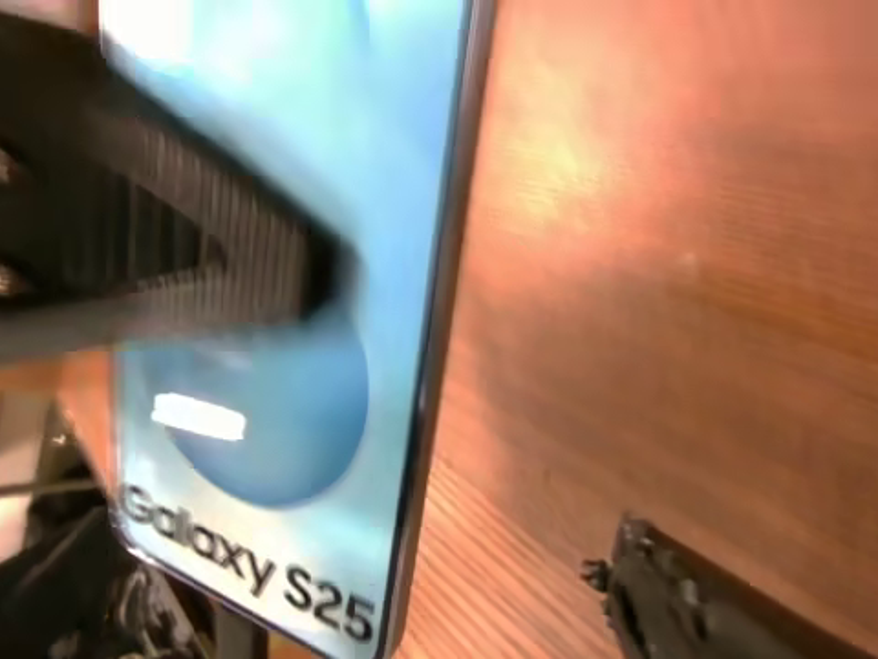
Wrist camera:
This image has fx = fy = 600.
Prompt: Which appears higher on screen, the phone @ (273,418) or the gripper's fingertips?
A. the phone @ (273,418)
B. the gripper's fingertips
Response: A

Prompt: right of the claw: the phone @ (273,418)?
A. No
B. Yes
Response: A

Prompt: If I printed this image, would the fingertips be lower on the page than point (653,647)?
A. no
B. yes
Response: A

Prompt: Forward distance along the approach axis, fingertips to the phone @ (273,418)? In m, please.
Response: 0.014 metres

